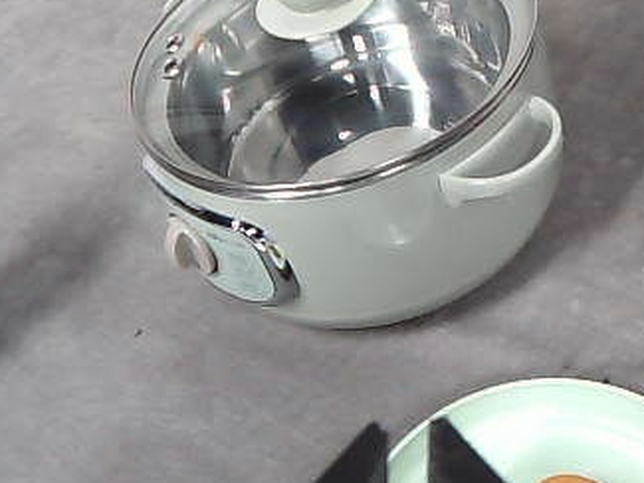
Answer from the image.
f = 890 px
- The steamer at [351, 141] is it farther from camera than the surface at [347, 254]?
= yes
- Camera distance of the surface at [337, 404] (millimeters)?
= 521
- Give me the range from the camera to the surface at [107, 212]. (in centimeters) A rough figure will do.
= 68
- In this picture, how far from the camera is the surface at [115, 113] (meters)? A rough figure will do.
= 0.76
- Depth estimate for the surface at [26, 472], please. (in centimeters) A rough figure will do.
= 55
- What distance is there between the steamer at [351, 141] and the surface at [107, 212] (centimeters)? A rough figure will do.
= 20
